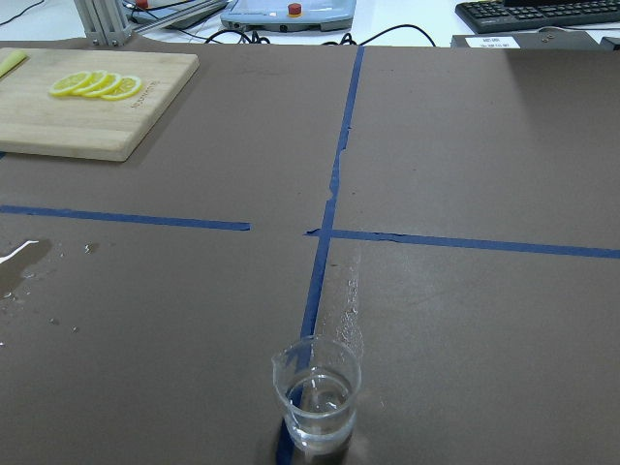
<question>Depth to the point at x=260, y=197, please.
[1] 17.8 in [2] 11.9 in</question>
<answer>[1]</answer>
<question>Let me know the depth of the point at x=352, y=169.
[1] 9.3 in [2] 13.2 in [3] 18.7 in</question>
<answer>[3]</answer>
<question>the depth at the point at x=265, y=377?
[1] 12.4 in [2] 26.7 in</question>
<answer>[1]</answer>
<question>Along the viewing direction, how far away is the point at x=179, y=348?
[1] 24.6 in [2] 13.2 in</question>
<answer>[2]</answer>
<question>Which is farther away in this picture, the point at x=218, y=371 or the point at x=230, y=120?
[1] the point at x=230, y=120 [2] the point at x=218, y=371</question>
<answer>[1]</answer>
